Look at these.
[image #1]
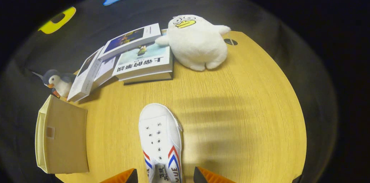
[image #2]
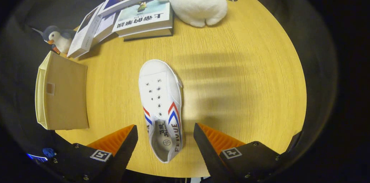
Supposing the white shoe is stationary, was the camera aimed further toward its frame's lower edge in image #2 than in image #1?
Yes.
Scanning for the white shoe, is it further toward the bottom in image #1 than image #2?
Yes.
